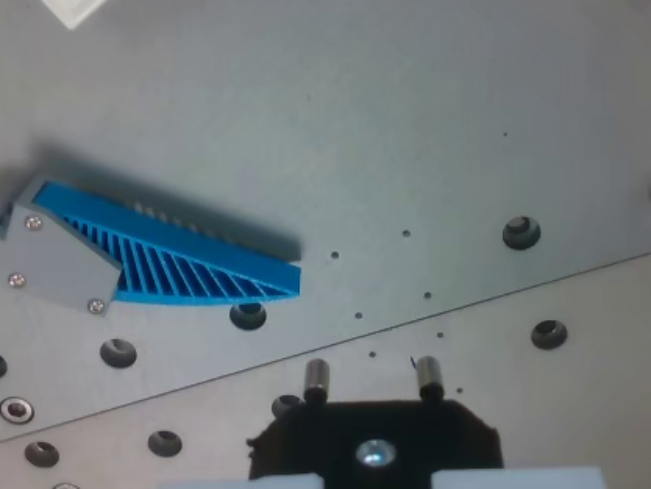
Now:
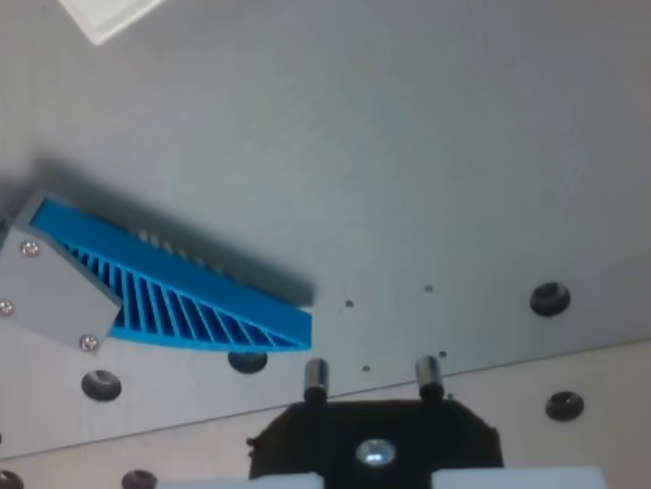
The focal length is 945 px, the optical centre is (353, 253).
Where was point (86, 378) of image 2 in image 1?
[104, 348]
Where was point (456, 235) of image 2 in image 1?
[426, 180]
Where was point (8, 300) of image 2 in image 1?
[20, 273]
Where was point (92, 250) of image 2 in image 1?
[90, 221]
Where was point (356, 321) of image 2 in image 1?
[343, 270]
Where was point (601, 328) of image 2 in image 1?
[574, 257]
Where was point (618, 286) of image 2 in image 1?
[585, 215]
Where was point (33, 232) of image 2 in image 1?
[35, 208]
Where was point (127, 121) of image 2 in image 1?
[112, 102]
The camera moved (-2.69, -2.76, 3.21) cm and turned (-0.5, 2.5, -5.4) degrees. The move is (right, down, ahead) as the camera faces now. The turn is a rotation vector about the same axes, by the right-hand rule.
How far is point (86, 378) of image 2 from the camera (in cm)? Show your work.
Match in image 1: (104, 348)
Lens distortion: small
Corrected for the turn = (104, 348) rotated by (0.5, -2.5, 5.4) degrees = (52, 315)
Shift in y = 315 - 378 = -63 px
Pixels from centre = 315 - 253 = 62 px
Depth = (focal length × move down - pixels from centre × move ahead) / shift = (945 × (-2.76) - 62 × 3.21) / (-63) = (-2608.2 - 199.02) / (-63) = -2807.22 / (-63) = 44.6 cm
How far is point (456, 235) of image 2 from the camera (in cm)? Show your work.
Match in image 1: (426, 180)
Lens distortion: small
Corrected for the turn = (426, 180) rotated by (0.5, -2.5, 5.4) degrees = (392, 177)
Shift in x = 392 - 456 = -64 px
Pixels from centre = 392 - 353 = 39 px
Depth = (focal length × move right - pixels from centre × move ahead) / shift = (945 × (-2.69) - 39 × 3.21) / (-64) = (-2542.05 - 125.19) / (-64) = -2667.24 / (-64) = 41.7 cm
